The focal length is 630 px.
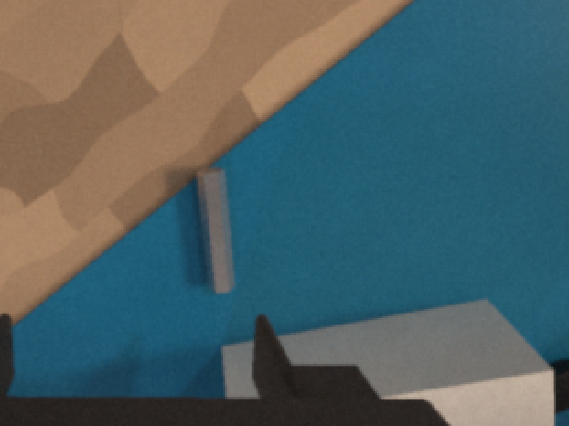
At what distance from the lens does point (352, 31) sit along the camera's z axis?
21.9cm

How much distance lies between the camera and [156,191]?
227 millimetres

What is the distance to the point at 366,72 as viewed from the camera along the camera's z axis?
0.222 meters

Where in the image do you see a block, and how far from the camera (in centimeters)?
[441,370], 22.0 centimeters

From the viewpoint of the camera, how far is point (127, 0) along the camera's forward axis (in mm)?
203

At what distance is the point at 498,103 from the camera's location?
0.761 ft
